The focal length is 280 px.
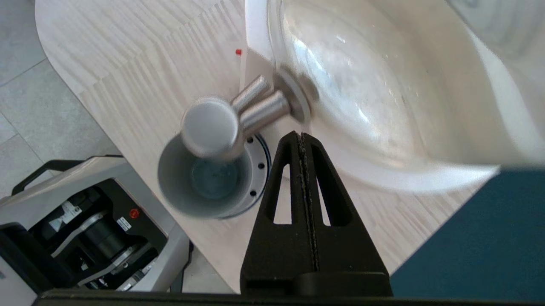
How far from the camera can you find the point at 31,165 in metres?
1.07

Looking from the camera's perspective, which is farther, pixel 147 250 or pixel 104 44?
pixel 147 250

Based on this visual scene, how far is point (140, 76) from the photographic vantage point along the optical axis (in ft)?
1.18

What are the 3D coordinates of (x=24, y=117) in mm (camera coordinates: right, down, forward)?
(-985, -139, 1082)

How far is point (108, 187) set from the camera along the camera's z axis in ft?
3.02

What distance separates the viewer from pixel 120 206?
918mm

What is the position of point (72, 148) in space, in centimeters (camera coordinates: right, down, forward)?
(-79.5, -1.7, 108.6)

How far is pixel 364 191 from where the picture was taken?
393 mm

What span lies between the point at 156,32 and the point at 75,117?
968 mm

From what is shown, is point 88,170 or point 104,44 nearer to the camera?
point 104,44

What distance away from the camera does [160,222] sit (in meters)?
0.93

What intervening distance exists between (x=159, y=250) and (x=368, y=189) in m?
0.78

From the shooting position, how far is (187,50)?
0.37 meters

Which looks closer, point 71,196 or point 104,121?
point 104,121

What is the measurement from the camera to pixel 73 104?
3.606 ft

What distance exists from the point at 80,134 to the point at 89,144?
5.4 centimetres

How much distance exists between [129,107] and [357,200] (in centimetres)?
33.7

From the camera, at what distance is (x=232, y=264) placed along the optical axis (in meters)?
0.36

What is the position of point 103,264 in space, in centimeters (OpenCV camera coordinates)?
(-56.3, 37.8, 90.7)

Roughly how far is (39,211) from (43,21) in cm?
77.6

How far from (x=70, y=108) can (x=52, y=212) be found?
43.8 cm
